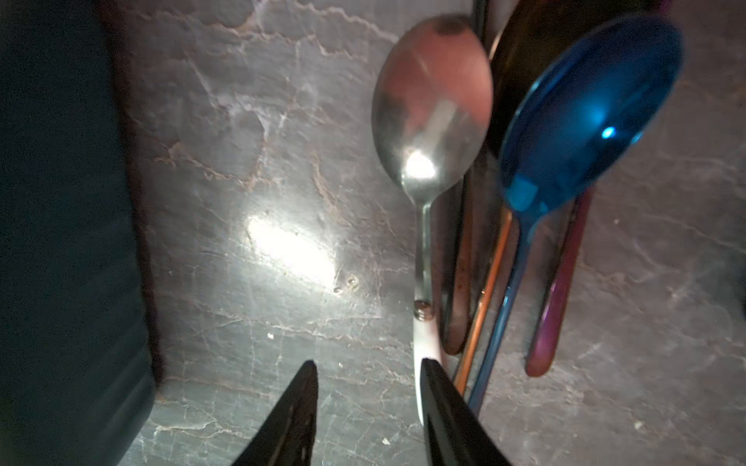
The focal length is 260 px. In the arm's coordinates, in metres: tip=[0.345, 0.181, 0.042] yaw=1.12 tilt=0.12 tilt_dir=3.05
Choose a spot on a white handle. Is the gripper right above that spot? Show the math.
White handle: at (427, 342)
Going straight down, the gripper lands at: (372, 318)
Error right in the picture: about 0.023 m
Error up in the picture: about 0.001 m
Picture right, in the arm's axes = (cos(yaw), sin(yaw)) = (cos(1.12), sin(1.12)) = (0.436, 0.900)
Picture up, in the arm's axes = (-sin(yaw), cos(yaw)) = (-0.900, 0.436)
Move = error right * picture right + error up * picture up = 0.023 * (0.436, 0.900) + 0.001 * (-0.900, 0.436) = (0.009, 0.021) m
Target = tip + move = (0.345, 0.181) + (0.009, 0.021) = (0.354, 0.202) m
Distance to move = sqrt(0.009^2 + 0.021^2) = 0.023 m
Lined up (within 0.02 m)? 0.023 >= 0.02, so no
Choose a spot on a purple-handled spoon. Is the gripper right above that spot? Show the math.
Purple-handled spoon: at (556, 290)
Going straight down, the gripper lands at: (372, 318)
Error right in the picture: about 0.079 m
Error up in the picture: about 0.018 m
Picture right, in the arm's axes = (cos(yaw), sin(yaw)) = (cos(1.12), sin(1.12)) = (0.436, 0.900)
Picture up, in the arm's axes = (-sin(yaw), cos(yaw)) = (-0.900, 0.436)
Move = error right * picture right + error up * picture up = 0.079 * (0.436, 0.900) + 0.018 * (-0.900, 0.436) = (0.018, 0.079) m
Target = tip + move = (0.345, 0.181) + (0.018, 0.079) = (0.363, 0.260) m
Distance to move = sqrt(0.018^2 + 0.079^2) = 0.081 m
Lined up (within 0.02 m)? 0.081 >= 0.02, so no
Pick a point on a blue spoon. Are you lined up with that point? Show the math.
Blue spoon: at (585, 109)
Going straight down, the gripper lands at: (372, 318)
Error right in the picture: about 0.054 m
Error up in the picture: about 0.084 m
Picture right, in the arm's axes = (cos(yaw), sin(yaw)) = (cos(1.12), sin(1.12)) = (0.436, 0.900)
Picture up, in the arm's axes = (-sin(yaw), cos(yaw)) = (-0.900, 0.436)
Move = error right * picture right + error up * picture up = 0.054 * (0.436, 0.900) + 0.084 * (-0.900, 0.436) = (-0.052, 0.085) m
Target = tip + move = (0.345, 0.181) + (-0.052, 0.085) = (0.293, 0.266) m
Distance to move = sqrt((-0.052)^2 + 0.085^2) = 0.100 m
Lined up (within 0.02 m)? 0.100 >= 0.02, so no
